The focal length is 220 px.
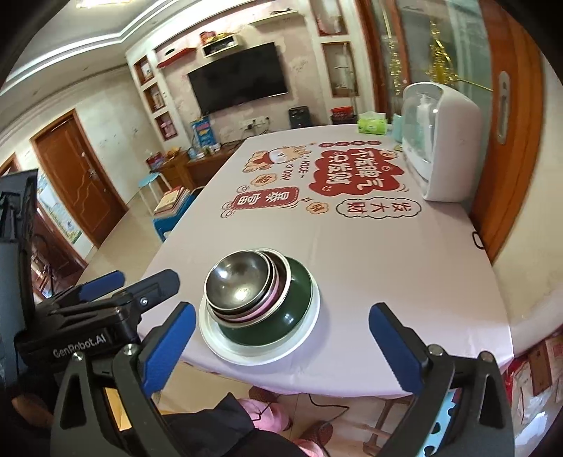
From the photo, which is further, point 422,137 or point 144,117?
point 144,117

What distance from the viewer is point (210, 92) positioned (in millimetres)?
1946

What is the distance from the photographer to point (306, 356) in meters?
0.297

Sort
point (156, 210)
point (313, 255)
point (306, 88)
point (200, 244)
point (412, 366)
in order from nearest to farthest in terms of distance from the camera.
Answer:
point (412, 366) < point (313, 255) < point (200, 244) < point (156, 210) < point (306, 88)

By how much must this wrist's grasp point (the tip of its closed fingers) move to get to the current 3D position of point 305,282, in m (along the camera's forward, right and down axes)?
(0.199, 0.035, 0.026)

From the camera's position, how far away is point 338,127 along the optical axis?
3.196 ft

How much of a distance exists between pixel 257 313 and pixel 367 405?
34.02 inches

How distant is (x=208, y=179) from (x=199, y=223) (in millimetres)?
2106

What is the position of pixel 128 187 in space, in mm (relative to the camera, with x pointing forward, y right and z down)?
(2951, -2671, -959)

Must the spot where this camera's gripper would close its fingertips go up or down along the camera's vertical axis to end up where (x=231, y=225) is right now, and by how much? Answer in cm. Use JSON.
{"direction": "up", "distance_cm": 8.1}

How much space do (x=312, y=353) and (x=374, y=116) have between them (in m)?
0.972

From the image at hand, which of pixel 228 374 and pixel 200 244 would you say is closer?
pixel 228 374

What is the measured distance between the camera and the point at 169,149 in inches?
99.03

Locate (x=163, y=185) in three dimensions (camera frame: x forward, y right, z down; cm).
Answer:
(244.9, -156.9, -75.4)

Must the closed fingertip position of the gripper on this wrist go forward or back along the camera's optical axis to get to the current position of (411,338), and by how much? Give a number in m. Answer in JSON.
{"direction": "back", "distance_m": 0.052}

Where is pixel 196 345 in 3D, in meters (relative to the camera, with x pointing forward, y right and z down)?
(0.345, -0.160, 0.191)

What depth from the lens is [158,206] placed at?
123.9 centimetres

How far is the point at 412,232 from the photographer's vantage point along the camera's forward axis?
0.410 meters

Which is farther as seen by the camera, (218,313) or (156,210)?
(156,210)

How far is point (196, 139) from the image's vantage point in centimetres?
236.5

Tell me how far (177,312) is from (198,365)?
30.2cm

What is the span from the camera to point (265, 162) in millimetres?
822

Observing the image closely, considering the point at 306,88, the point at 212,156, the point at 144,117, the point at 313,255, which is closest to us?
the point at 313,255

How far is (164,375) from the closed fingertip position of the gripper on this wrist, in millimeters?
82

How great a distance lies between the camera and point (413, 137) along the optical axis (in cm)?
49.8

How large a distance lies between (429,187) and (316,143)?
0.568 meters

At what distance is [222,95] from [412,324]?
2625mm
